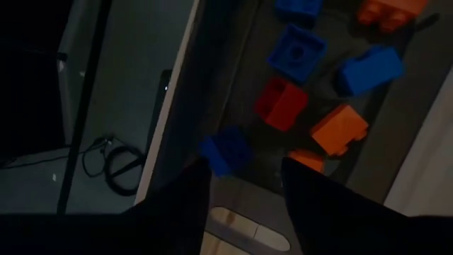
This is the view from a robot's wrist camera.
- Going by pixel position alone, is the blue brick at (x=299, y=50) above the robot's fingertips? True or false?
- true
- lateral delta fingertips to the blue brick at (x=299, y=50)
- right 4.1 centimeters
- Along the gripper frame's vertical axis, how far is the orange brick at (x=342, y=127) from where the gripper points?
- up 0.5 centimeters
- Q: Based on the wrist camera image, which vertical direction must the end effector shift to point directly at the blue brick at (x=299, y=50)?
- up
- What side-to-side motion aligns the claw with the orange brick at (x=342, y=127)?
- right 6.5 centimeters
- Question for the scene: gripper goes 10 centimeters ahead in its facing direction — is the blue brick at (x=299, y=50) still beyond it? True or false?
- false
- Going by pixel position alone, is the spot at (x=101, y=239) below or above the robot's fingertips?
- below
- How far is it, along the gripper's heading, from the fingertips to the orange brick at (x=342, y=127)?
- 4.6 centimeters
